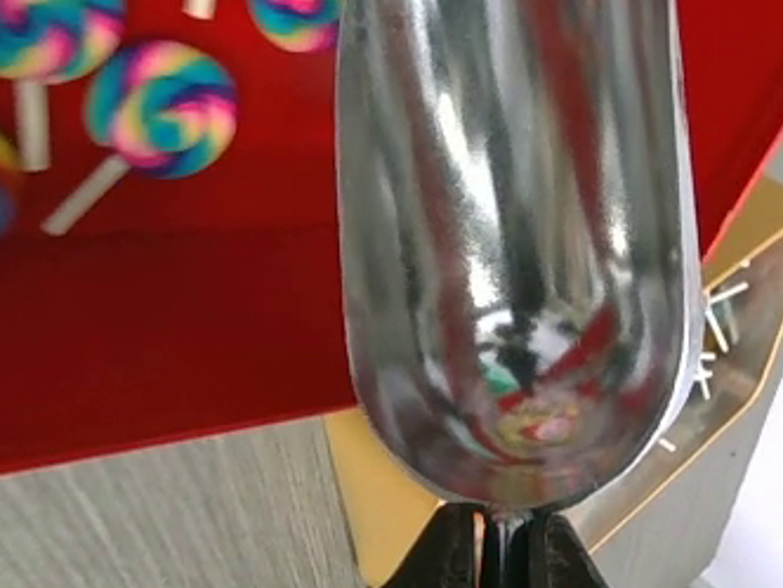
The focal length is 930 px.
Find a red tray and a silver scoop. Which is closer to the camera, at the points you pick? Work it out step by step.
Red tray: pixel (180, 317), depth ≈ 16.9 cm
Silver scoop: pixel (510, 121), depth ≈ 12.3 cm
Depths: 12.3 < 16.9
Answer: silver scoop
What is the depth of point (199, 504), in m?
0.255
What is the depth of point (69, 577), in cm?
23.4
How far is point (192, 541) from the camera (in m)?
0.261
